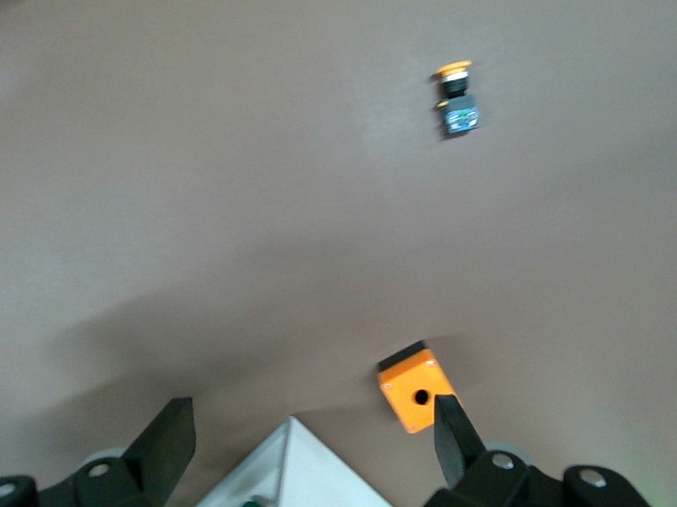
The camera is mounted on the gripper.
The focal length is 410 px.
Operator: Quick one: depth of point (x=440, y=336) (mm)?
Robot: 545 mm
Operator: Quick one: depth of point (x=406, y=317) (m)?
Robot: 0.540 m
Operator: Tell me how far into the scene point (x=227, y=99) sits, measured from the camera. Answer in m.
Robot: 0.491 m
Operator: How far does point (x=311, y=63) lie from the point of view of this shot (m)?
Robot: 0.484 m
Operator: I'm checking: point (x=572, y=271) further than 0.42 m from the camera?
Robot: yes
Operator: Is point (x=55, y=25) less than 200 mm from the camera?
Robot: no
